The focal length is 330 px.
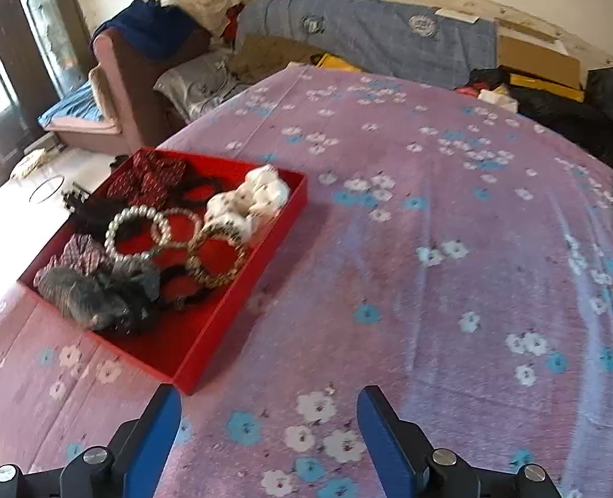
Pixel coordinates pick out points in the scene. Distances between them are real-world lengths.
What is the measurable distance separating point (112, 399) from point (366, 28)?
5.676ft

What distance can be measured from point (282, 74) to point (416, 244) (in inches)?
20.58

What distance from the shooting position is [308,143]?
1.448ft

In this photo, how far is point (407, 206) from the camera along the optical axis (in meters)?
0.348

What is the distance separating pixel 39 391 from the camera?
0.203 meters

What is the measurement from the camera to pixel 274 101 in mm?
549

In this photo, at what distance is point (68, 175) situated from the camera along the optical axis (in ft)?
6.584

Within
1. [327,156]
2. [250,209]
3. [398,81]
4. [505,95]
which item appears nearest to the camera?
[250,209]

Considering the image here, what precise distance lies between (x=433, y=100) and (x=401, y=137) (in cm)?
19.7

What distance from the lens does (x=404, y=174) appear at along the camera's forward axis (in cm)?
38.8

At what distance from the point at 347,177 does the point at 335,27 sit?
4.863ft

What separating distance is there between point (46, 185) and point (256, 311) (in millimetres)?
2642

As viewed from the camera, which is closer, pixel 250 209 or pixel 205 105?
pixel 250 209

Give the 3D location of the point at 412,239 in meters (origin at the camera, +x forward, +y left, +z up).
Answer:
(0.315, -0.104, 0.011)

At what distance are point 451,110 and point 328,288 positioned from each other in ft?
1.524

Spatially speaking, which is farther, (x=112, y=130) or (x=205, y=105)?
(x=112, y=130)

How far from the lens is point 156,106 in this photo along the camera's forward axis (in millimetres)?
1623

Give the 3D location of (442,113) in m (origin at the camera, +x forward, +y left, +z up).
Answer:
(0.522, -0.244, 0.246)

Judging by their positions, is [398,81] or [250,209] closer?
[250,209]

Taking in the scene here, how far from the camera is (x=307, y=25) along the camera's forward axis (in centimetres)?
148.1

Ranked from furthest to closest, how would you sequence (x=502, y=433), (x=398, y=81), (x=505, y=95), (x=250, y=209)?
(x=505, y=95) > (x=398, y=81) > (x=250, y=209) > (x=502, y=433)

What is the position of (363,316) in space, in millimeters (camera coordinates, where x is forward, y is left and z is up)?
(258, -46, -53)

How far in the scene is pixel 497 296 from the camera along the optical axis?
10.55 inches
